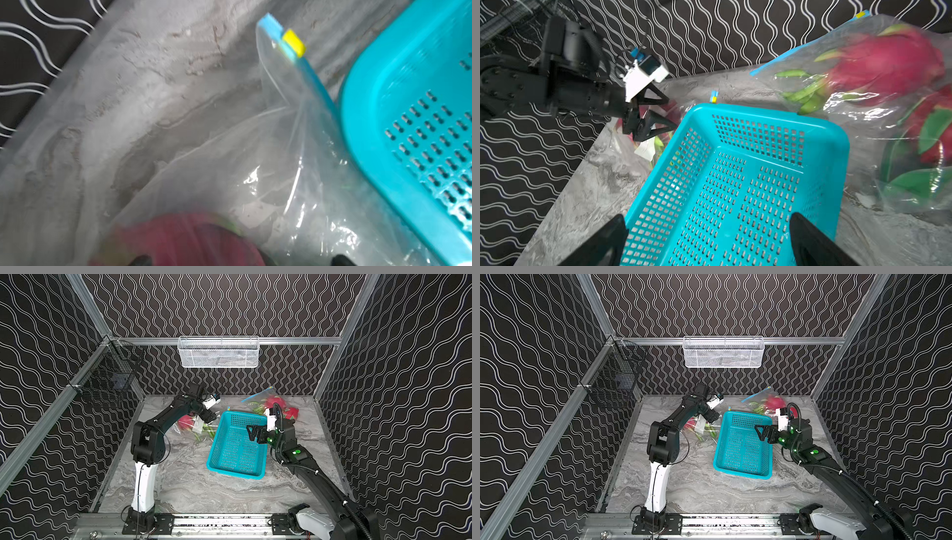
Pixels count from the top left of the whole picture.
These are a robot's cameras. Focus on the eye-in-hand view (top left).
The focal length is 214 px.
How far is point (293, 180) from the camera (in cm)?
18.4
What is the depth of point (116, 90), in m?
0.209
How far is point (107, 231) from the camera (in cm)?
19.5
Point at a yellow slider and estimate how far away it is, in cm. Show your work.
Position in the image: (293, 42)
Endpoints: (285, 32), (304, 53)
Size in the image = sqrt((304 - 285)^2 + (53 - 32)^2) = 28 px
True size: about 1.4 cm
Distance from the camera = focal length * true size / size in the image = 214 * 1.4 / 28 = 10.7 cm
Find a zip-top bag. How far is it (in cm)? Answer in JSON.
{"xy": [273, 172], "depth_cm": 18.6}
